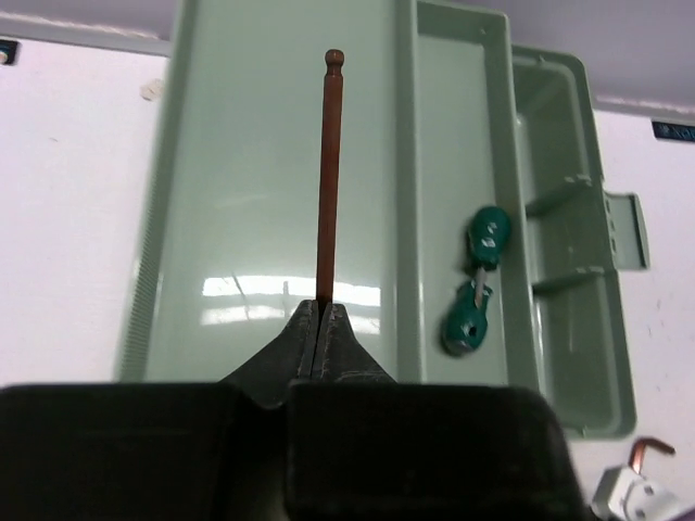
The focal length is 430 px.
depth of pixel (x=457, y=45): 43.7 cm
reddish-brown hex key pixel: (x=327, y=174)
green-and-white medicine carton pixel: No green-and-white medicine carton in view
